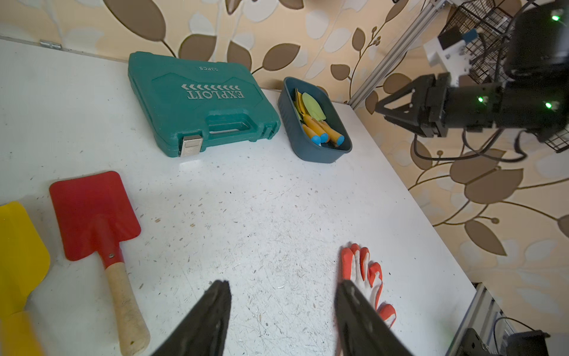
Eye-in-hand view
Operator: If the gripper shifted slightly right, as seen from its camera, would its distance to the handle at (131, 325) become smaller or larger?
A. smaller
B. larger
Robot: B. larger
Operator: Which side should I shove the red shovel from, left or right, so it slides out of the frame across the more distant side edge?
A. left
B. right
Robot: A. left
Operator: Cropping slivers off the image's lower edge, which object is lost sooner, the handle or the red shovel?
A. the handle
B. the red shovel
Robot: A. the handle
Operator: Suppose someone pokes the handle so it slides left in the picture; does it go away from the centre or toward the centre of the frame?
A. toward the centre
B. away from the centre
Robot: B. away from the centre
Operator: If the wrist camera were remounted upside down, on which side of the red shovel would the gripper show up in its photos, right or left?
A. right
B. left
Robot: B. left
